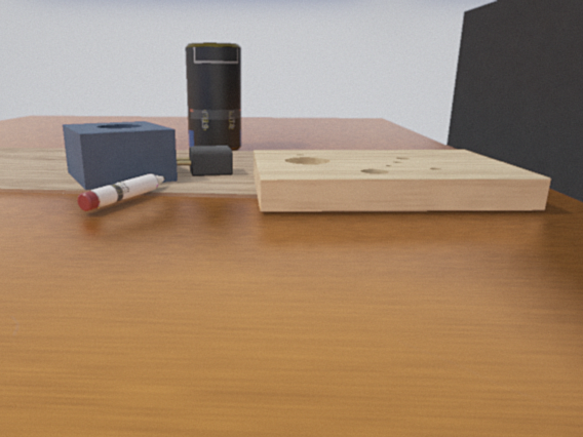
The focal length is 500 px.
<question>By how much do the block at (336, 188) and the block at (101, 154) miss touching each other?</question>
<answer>6.5 cm.</answer>
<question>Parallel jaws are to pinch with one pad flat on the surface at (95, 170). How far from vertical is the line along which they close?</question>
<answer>90 deg.</answer>
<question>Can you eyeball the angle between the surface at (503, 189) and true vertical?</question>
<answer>0 deg.</answer>
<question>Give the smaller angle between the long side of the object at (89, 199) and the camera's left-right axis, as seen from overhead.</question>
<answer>68 deg.</answer>
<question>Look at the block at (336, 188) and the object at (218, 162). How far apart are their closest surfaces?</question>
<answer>1.9 cm.</answer>
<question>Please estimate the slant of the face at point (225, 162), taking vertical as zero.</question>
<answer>0 deg.</answer>
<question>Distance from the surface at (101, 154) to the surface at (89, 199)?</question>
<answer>7.5 cm.</answer>
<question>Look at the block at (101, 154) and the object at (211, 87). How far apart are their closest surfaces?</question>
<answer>11.6 cm.</answer>
